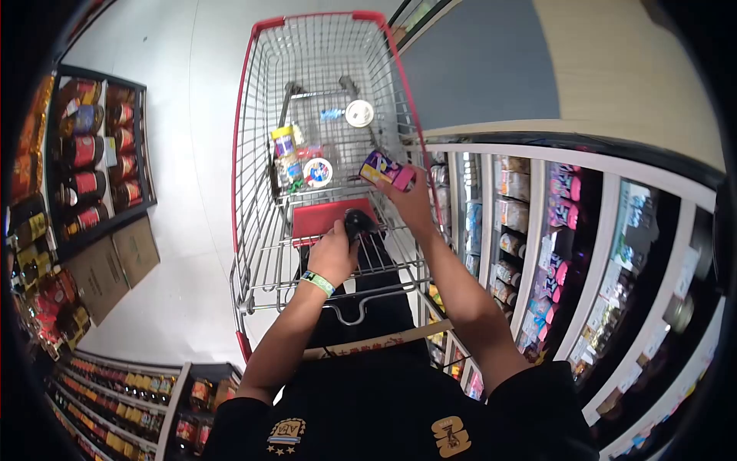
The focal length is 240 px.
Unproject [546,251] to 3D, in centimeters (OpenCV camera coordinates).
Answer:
(48.5, 4.7, 53.7)

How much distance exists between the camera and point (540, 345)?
24.35 inches

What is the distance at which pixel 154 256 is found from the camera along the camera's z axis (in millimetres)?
1045

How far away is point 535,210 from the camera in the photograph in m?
0.530

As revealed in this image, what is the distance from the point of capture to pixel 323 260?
0.406m

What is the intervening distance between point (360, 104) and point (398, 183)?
45.1 centimetres

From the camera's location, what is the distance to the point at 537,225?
1.748 feet

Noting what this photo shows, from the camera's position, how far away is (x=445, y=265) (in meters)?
0.386

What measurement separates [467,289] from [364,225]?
23.8 centimetres

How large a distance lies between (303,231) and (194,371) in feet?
6.323

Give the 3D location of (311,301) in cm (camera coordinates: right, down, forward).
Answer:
(-10.3, 11.0, 37.0)

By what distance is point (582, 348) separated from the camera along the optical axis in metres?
0.406

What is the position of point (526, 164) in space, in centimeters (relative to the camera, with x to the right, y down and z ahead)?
(45.8, -21.2, 58.3)

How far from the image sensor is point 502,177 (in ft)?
2.190

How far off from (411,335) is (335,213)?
372 mm

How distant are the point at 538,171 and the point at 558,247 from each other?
259 mm

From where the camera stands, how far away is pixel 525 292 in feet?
1.997

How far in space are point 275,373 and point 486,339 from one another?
34.2 cm
